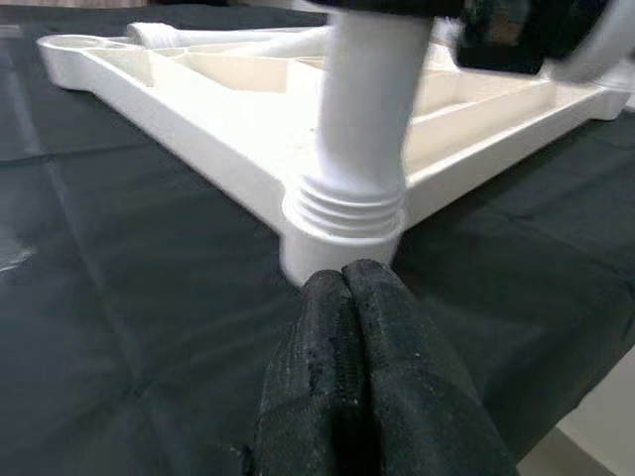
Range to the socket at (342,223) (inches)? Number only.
5.7

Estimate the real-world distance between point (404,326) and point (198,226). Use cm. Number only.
15.9

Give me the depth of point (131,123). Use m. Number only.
0.290

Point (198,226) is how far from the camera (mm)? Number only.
206

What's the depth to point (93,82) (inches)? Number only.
12.4

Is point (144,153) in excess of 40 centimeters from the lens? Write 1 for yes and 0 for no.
0

